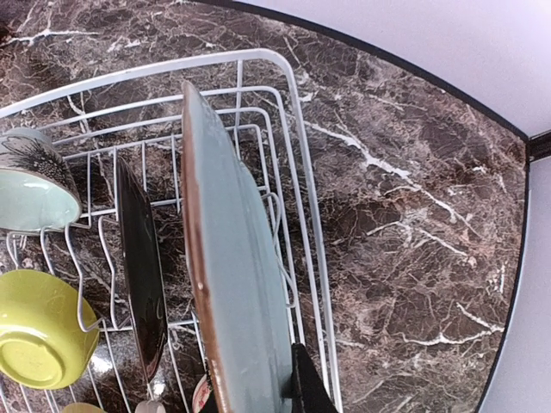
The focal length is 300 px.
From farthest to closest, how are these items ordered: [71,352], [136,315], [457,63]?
[457,63]
[71,352]
[136,315]

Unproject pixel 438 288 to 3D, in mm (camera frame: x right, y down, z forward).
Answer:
(199, 95, 295)

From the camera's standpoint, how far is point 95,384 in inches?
9.49

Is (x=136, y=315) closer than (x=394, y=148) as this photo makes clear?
Yes

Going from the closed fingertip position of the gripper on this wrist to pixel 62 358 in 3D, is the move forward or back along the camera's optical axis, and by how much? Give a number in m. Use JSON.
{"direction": "forward", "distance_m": 0.069}

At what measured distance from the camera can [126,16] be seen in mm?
299

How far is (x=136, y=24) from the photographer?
29.9 cm

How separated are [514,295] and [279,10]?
0.513 metres

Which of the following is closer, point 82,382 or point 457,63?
point 82,382

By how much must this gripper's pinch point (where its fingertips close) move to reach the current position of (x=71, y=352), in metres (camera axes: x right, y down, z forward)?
(-0.147, 0.057, 0.076)

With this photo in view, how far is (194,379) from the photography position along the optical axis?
0.837 feet

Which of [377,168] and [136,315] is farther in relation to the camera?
[377,168]

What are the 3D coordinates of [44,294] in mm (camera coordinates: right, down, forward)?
(-166, 65, 170)

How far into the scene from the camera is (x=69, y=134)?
0.273 metres

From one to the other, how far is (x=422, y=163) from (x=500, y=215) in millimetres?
153

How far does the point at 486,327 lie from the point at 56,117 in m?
0.603

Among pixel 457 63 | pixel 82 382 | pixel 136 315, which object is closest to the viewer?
pixel 136 315

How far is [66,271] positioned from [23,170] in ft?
0.491

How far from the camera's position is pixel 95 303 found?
10.02 inches

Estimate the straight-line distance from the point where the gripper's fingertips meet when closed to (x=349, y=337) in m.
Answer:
0.218

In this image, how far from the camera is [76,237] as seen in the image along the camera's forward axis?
0.261m

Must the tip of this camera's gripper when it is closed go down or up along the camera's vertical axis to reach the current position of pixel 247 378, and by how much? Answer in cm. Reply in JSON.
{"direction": "up", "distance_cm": 1.8}

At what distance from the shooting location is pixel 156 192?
27.7 centimetres

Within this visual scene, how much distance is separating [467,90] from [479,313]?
0.320 m

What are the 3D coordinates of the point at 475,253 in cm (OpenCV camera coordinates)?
(26.4, 5.8, 30.7)

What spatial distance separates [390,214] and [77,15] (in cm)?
48.7

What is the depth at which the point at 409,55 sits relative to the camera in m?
0.337
